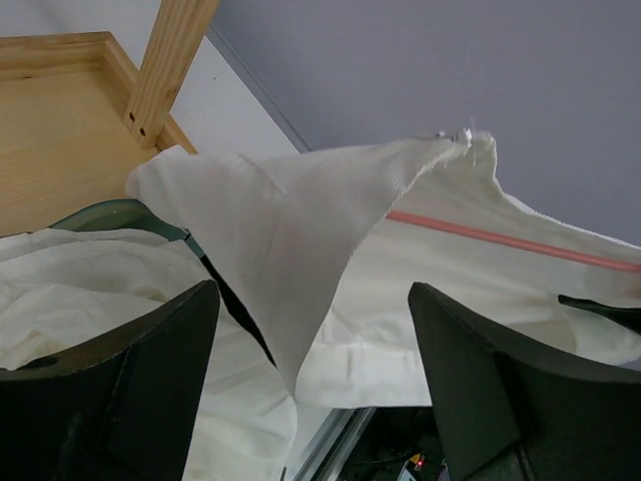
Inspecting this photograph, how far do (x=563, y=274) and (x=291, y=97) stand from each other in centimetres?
64.0

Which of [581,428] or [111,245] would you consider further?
[111,245]

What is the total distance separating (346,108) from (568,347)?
56.8 centimetres

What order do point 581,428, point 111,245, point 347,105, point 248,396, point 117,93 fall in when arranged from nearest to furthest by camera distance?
point 581,428
point 248,396
point 111,245
point 117,93
point 347,105

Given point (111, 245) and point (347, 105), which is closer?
point (111, 245)

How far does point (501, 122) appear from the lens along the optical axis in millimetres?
561

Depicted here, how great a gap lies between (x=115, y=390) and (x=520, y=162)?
615 mm

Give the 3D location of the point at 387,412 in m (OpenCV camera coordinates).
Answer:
(0.087, 0.225, 0.519)

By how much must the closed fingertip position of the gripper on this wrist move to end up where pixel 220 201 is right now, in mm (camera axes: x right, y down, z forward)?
(-38, -36, 6)

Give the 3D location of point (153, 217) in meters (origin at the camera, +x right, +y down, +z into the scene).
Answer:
(-0.168, -0.026, 0.388)

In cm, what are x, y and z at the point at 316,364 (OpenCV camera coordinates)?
(-0.2, 5.9, 19.1)

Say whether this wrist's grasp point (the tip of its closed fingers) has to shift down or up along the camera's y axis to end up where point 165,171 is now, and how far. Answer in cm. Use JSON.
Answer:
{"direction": "up", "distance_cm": 5.1}

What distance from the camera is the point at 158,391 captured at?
3.74 inches

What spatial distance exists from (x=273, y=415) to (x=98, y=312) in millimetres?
133

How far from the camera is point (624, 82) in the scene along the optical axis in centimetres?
46.1

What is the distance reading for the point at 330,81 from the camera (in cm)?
68.7

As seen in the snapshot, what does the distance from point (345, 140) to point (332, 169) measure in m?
0.624

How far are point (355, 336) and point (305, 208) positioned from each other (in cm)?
10.0

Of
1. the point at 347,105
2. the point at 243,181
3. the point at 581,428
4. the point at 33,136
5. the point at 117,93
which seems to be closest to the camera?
the point at 581,428

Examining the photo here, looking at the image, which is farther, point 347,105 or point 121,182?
point 347,105

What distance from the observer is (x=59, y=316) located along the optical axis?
21.1 centimetres

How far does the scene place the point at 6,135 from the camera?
0.411 metres

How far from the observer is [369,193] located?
113mm

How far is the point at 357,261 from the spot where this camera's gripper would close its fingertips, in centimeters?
5.4

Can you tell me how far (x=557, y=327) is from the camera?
0.748 ft

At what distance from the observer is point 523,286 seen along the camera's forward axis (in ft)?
0.712

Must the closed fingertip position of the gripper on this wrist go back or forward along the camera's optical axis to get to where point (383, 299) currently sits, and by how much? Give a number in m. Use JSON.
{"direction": "forward", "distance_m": 0.058}
